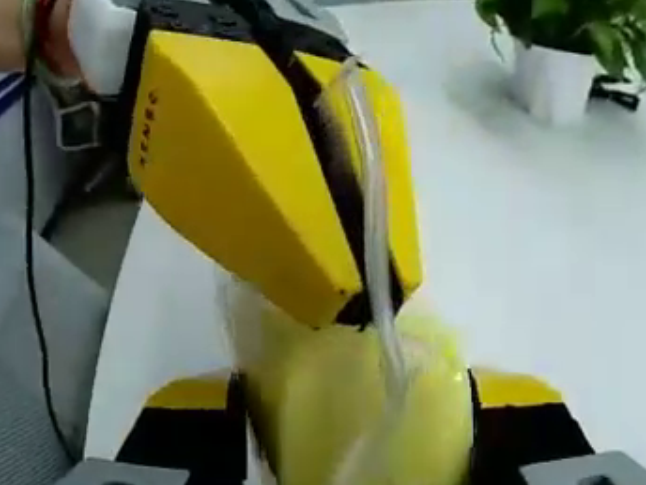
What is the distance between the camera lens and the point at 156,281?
1.343 ft

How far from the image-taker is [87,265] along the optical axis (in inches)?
66.77

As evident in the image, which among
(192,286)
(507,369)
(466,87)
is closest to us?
(507,369)

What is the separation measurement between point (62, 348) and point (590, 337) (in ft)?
1.584

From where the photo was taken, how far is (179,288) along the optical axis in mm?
398

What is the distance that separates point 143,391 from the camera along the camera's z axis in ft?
1.011

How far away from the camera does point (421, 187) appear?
475 mm

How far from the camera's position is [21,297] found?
0.283 metres

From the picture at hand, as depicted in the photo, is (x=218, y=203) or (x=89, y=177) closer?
(x=218, y=203)

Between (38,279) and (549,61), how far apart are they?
0.713m

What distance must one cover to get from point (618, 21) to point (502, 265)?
41.3 centimetres

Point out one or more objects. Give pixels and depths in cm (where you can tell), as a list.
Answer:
- bagged yellow block [348,461]
- white tabletop [596,226]: 37.8 cm
- potted plant [562,12]: 39.6 cm

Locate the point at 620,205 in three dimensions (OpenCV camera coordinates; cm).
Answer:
(37.1, -3.6, 39.4)

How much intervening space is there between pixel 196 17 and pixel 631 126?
0.752 metres

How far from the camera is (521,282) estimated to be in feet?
1.129

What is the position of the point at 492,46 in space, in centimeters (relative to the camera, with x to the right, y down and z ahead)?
(44.8, -51.5, 88.8)

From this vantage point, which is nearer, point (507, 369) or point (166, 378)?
point (507, 369)

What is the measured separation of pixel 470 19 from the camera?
45.40 inches
